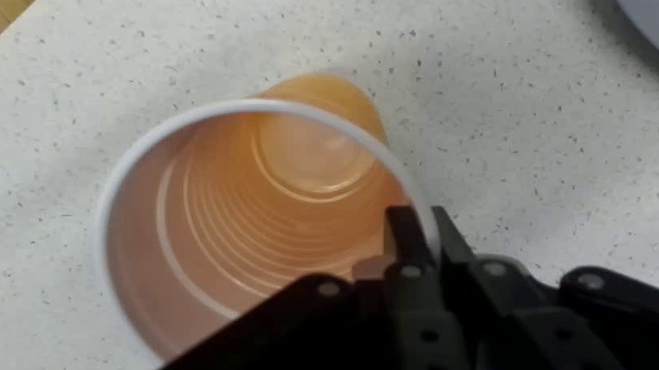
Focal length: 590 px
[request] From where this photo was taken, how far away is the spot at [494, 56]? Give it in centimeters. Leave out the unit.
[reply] 28.1
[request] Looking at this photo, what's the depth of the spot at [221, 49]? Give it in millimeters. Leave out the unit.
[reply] 286
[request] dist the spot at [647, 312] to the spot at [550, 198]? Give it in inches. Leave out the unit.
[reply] 8.1
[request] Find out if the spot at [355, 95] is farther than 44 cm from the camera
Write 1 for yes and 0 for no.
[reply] 0
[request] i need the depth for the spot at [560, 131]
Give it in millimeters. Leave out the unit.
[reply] 295
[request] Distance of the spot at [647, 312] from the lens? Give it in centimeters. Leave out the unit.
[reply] 11.4
